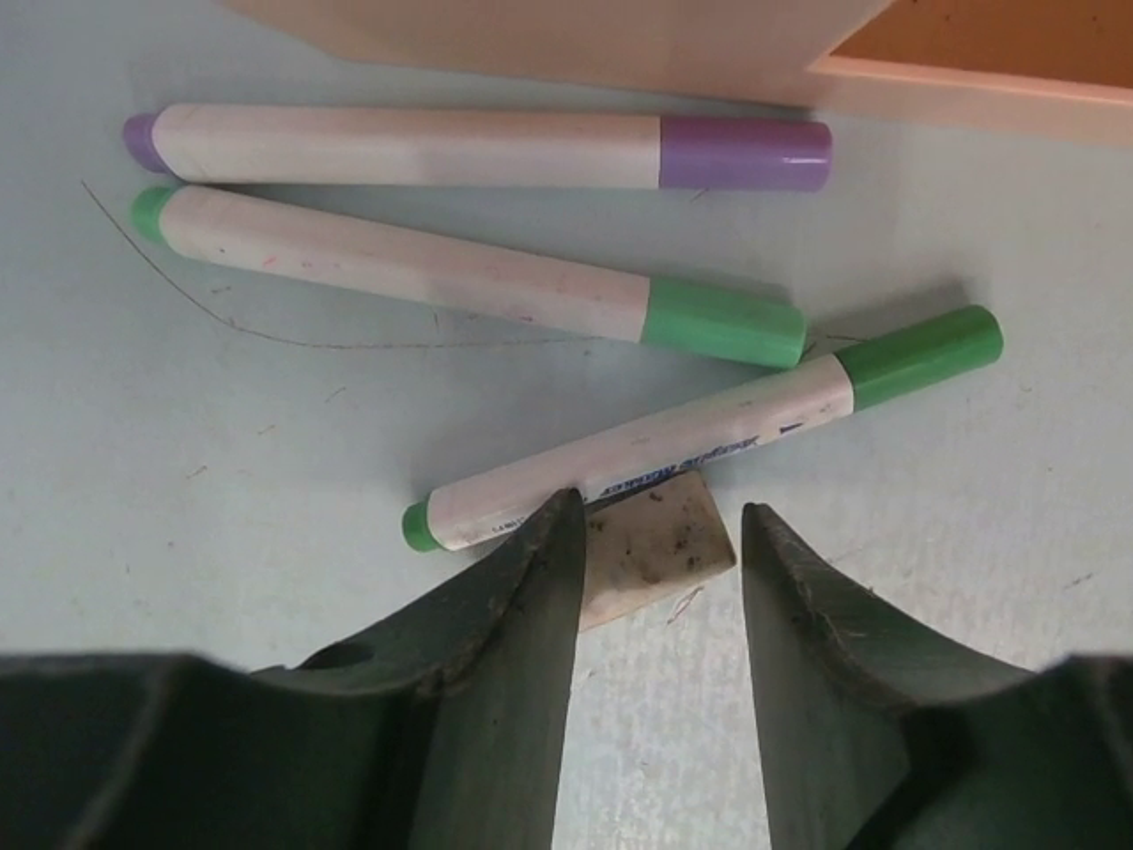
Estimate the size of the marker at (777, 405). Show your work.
Physical span ~ 12.5 cm
Endpoints: (404, 534), (999, 329)
Span in the image = sqrt((999 - 404)**2 + (534 - 329)**2) = 629 px
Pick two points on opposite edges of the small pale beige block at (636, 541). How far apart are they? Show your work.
Physical span ~ 2.1 cm
Endpoints: (620, 502), (661, 600)
Span in the image = sqrt((661 - 620)**2 + (600 - 502)**2) = 106 px
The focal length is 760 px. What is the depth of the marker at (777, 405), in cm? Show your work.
Depth = focal length * physical span / span in the image = 760 * 12.5 / 629 = 15.1 cm
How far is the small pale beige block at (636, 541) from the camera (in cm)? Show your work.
Depth = focal length * physical span / span in the image = 760 * 2.1 / 106 = 15.1 cm
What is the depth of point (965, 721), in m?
0.044
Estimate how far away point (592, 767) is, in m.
0.181
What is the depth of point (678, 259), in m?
0.147
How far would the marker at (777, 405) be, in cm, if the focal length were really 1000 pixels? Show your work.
Depth = focal length * physical span / span in the image = 1000 * 12.5 / 629 = 19.9 cm
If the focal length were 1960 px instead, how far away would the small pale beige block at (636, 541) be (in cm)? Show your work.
Depth = focal length * physical span / span in the image = 1960 * 2.1 / 106 = 38.8 cm
